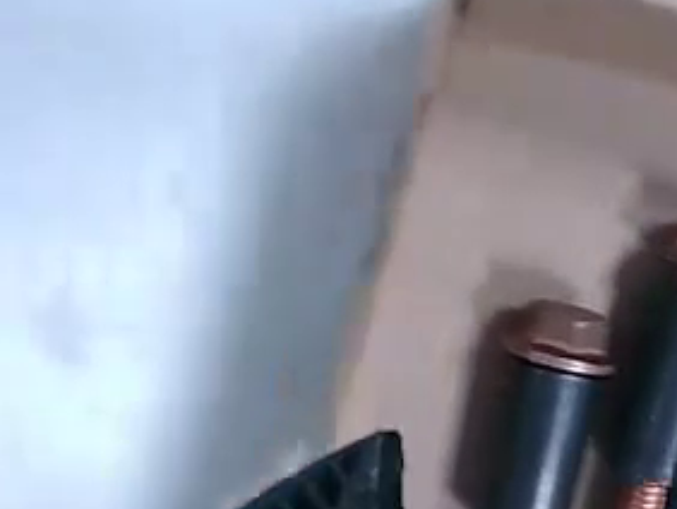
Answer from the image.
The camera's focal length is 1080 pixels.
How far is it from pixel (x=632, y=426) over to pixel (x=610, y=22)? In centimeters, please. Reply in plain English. The segment joining pixel (x=632, y=426) and pixel (x=610, y=22) has a length of 7.3 cm.
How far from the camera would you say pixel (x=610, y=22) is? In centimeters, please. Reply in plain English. The range from the camera to pixel (x=610, y=22) is 16.1 cm.
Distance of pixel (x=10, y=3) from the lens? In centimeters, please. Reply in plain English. In this image, the depth of pixel (x=10, y=3) is roughly 19.8 cm.
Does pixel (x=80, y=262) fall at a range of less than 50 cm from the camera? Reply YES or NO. YES.
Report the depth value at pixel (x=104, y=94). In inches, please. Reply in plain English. The depth of pixel (x=104, y=94) is 7.8 in.
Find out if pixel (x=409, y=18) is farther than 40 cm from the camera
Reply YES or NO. NO.
